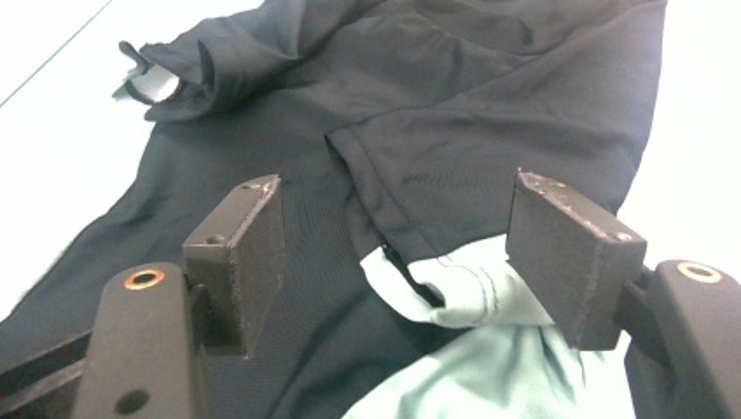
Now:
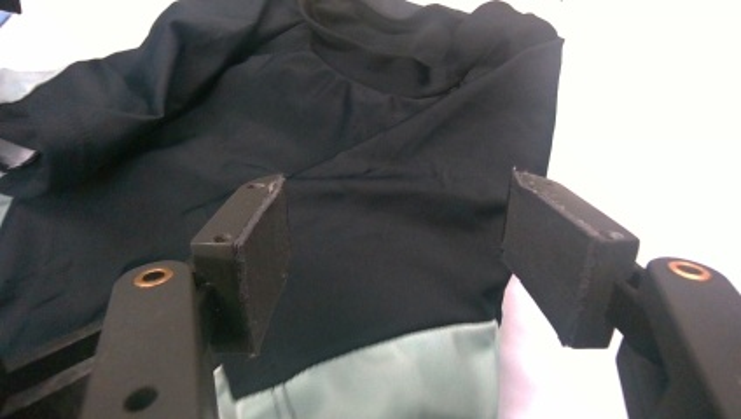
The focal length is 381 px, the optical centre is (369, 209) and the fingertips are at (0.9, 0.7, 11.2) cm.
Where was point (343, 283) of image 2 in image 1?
[478, 190]
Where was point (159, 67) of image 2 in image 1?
[293, 18]
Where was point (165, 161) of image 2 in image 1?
[294, 98]
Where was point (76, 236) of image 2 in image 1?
[211, 160]
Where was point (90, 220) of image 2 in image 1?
[225, 146]
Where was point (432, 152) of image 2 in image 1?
[545, 95]
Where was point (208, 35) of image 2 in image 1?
out of view
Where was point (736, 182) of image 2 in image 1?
out of view
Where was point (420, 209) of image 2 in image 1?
[542, 137]
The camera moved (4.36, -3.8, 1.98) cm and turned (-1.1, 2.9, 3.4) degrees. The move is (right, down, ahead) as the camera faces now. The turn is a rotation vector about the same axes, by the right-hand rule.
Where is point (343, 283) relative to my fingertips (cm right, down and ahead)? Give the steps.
In image 1: (478, 190)
Lens distortion: small
Corrected for the turn = (478, 190) rotated by (1.1, -2.9, -3.4) degrees = (456, 177)
Disparity in x = 456 - 343 = 113 px
Pixels from centre = 456 - 369 = 87 px
Depth = (focal length * move right - pixels from centre * move ahead) / disparity = (381 * 4.36 - 87 * 1.98) / 113 = (1661.16 - 172.26) / 113 = 1488.9 / 113 = 13.2 cm
Right of the camera = (x - centre x) * depth / focal length = (343 - 369) * 13.2 / 381 = -0.9 cm
Down from the camera = (y - centre y) * depth / focal length = (283 - 209) * 13.2 / 381 = 2.6 cm
Offset = (right, down, depth) - fingertips = (-0.9, 2.6, 13.2) - (0.9, 0.7, 11.2) = (-1.8, 1.9, 2.0) cm
Between the fingers? no
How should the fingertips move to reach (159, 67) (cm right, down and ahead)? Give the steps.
In image 1: (293, 18)
Lens distortion: small
Corrected for the turn = (293, 18) rotated by (1.1, -2.9, -3.4) degrees = (260, 12)
Disparity in x = 260 - 159 = 101 px
Pixels from centre = 260 - 369 = -109 px
Depth = (focal length * move right - pixels from centre * move ahead) / disparity = (381 * 4.36 - (-109) * 1.98) / 101 = (1661.16 - (-215.82)) / 101 = 1876.98 / 101 = 18.6 cm
Right of the camera = (x - centre x) * depth / focal length = (159 - 369) * 18.6 / 381 = -10.3 cm
Down from the camera = (y - centre y) * depth / focal length = (67 - 209) * 18.6 / 381 = -6.9 cm
Offset = (right, down, depth) - fingertips = (-10.3, -6.9, 18.6) - (0.9, 0.7, 11.2) = (-11.2, -7.6, 7.4) cm
Between the fingers? no
